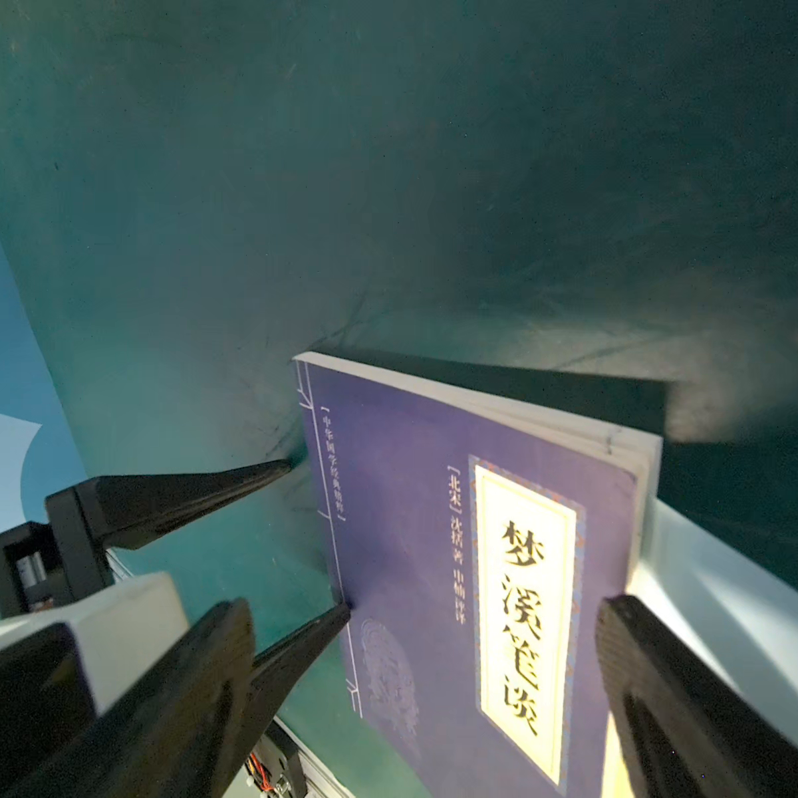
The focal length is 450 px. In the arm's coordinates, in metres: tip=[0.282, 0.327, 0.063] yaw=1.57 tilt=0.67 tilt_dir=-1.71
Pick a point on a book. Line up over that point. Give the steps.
Book: pixel (483, 500)
Spot straight below the gripper: (508, 532)
Offset right in the image ≈ -0.009 m
Offset up in the image ≈ 0.006 m
Image right, in the arm's axes = (cos(yaw), sin(yaw)) = (cos(1.57), sin(1.57)) = (0.001, 1.000)
Image up, in the arm's axes = (-sin(yaw), cos(yaw)) = (-1.000, 0.001)
Move = offset right · image right + offset up · image up = -0.009 · (0.001, 1.000) + 0.006 · (-1.000, 0.001) = (-0.006, -0.009) m
Goal = tip + move = (0.282, 0.327) + (-0.006, -0.009) = (0.276, 0.318) m
Distance to move = √((-0.006)² + (-0.009)²) = 0.011 m
Lined up before moving (within 0.02 m)? 0.011 < 0.02, so yes
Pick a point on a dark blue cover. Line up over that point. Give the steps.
Dark blue cover: pixel (398, 439)
Spot straight below the gripper: (508, 532)
Offset right in the image ≈ -0.042 m
Offset up in the image ≈ 0.013 m
Image right, in the arm's axes = (cos(yaw), sin(yaw)) = (cos(1.57), sin(1.57)) = (0.001, 1.000)
Image up, in the arm's axes = (-sin(yaw), cos(yaw)) = (-1.000, 0.001)
Move = offset right · image right + offset up · image up = -0.042 · (0.001, 1.000) + 0.013 · (-1.000, 0.001) = (-0.013, -0.042) m
Goal = tip + move = (0.282, 0.327) + (-0.013, -0.042) = (0.269, 0.285) m
Distance to move = √((-0.013)² + (-0.042)²) = 0.044 m
Lined up before moving (within 0.02 m)? 0.044 ≥ 0.02, so no
